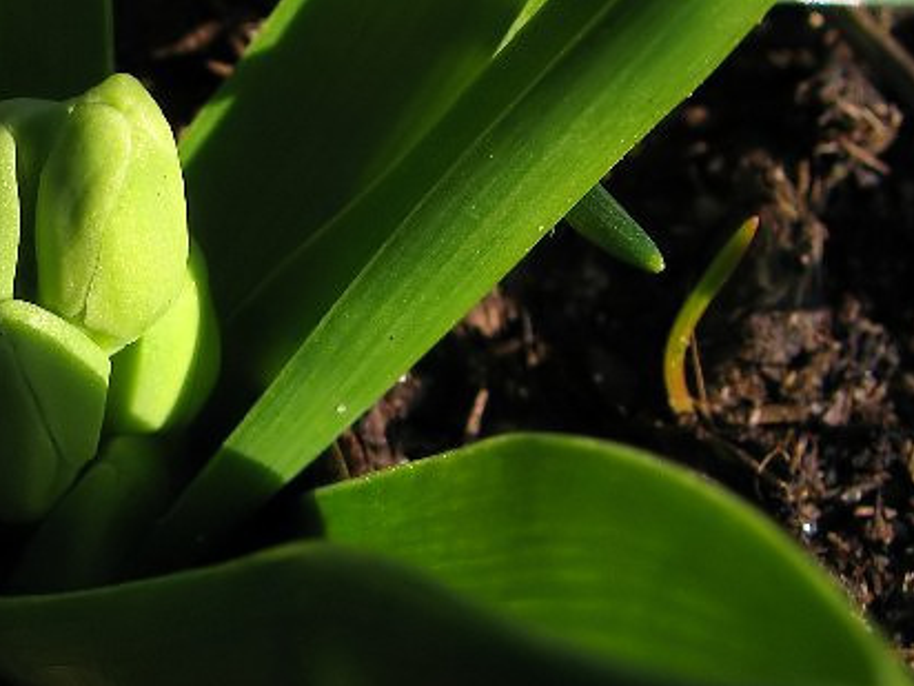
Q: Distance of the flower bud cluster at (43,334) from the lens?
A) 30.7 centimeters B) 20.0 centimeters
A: B
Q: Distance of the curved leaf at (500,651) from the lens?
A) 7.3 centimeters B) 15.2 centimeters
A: B
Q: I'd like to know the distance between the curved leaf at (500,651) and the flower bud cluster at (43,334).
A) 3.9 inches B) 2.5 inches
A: B
